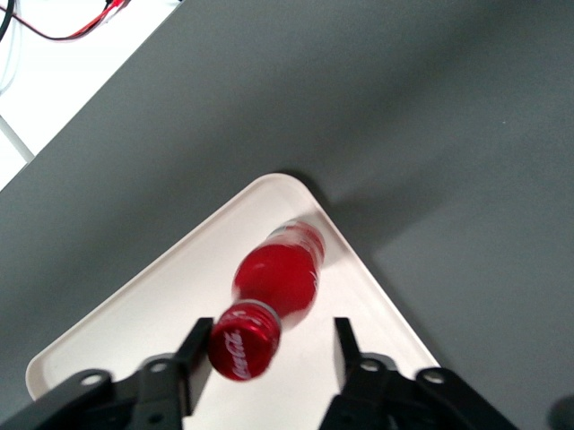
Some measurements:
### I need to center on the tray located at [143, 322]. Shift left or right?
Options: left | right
left

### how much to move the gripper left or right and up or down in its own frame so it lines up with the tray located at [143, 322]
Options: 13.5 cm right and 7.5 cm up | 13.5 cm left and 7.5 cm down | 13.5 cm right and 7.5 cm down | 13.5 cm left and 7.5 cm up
13.5 cm left and 7.5 cm down

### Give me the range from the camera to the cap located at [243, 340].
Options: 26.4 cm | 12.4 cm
12.4 cm

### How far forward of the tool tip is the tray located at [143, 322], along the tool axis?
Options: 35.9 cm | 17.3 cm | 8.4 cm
17.3 cm

